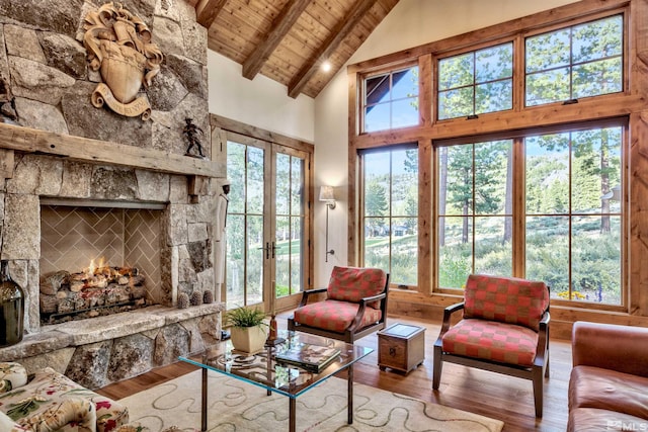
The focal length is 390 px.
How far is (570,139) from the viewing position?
4.36 metres

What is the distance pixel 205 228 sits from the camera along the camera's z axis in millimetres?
4152

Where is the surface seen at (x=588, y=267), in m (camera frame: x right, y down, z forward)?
(2.88, 0.56, 4.27)

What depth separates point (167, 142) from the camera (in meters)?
3.78

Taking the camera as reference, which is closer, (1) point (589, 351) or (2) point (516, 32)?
(1) point (589, 351)

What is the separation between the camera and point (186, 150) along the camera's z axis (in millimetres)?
3924

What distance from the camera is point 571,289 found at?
171 inches

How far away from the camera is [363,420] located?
255cm

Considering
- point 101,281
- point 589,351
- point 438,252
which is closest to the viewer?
point 589,351

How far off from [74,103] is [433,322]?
446 centimetres

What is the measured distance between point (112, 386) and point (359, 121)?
4.43m

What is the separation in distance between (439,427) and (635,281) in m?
2.93

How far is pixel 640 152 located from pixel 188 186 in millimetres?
4554

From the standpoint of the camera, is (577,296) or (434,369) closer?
(434,369)

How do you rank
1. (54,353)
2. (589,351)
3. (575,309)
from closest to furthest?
(589,351), (54,353), (575,309)

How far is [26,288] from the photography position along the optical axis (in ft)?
9.30

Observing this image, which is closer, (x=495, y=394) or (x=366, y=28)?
(x=495, y=394)

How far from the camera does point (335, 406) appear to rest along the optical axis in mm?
2746

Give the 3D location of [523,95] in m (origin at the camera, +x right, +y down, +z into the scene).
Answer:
(2.33, -1.40, 4.57)

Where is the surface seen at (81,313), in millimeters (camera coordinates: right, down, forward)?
(-2070, 830, 3352)

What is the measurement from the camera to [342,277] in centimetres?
423

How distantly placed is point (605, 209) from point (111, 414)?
475cm

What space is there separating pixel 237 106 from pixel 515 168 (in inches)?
136
